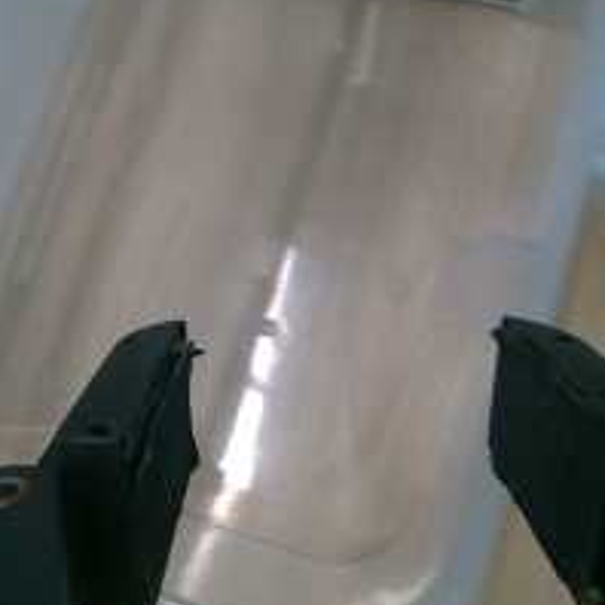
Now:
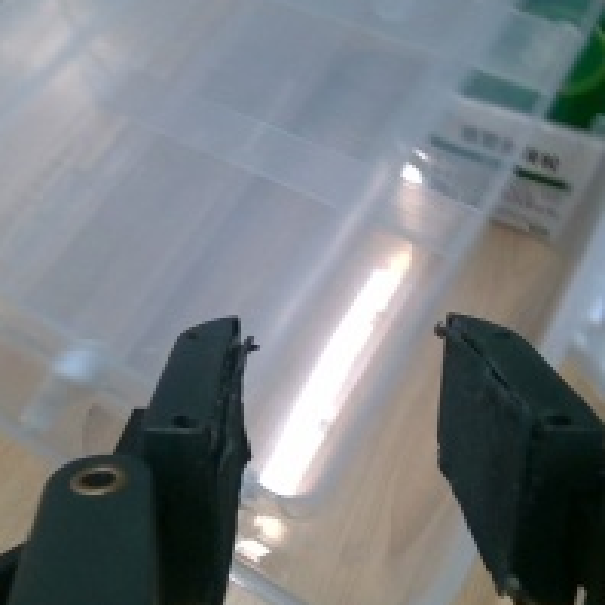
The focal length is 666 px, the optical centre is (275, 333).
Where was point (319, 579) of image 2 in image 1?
[290, 517]
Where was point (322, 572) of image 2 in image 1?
[292, 509]
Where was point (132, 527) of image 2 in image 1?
on the gripper
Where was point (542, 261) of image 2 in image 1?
[515, 42]
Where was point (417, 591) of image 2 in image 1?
[412, 509]
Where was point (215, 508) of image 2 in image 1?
on the gripper
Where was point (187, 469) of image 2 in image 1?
on the gripper
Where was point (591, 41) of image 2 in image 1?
out of view
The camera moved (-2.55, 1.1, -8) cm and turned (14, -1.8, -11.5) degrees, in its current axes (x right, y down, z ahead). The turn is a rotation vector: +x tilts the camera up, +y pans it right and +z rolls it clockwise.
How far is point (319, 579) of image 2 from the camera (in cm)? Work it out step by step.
Same point in image 1: (290, 517)
Lens distortion: small
Without the rotation = (290, 517) rotated by (-14, 1.8, 11.5) degrees = (255, 709)
Parallax in y = 709 − 579 = 130 px
Pixels from centre = 709 − 333 = 376 px
Depth = (focal length × move down − pixels from centre × move ahead) ÷ parallax = (666 × 1.1 − 376 × (-8)) ÷ 130 = (732.6 − (-3008)) ÷ 130 = 3740.6 ÷ 130 = 28.8 cm
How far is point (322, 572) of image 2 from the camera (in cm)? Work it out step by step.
Same point in image 1: (292, 509)
Lens distortion: small
Without the rotation = (292, 509) rotated by (-14, 1.8, 11.5) degrees = (259, 700)
Parallax in y = 700 − 572 = 128 px
Pixels from centre = 700 − 333 = 367 px
Depth = (focal length × move down − pixels from centre × move ahead) ÷ parallax = (666 × 1.1 − 367 × (-8)) ÷ 128 = (732.6 − (-2936)) ÷ 128 = 3668.6 ÷ 128 = 28.7 cm
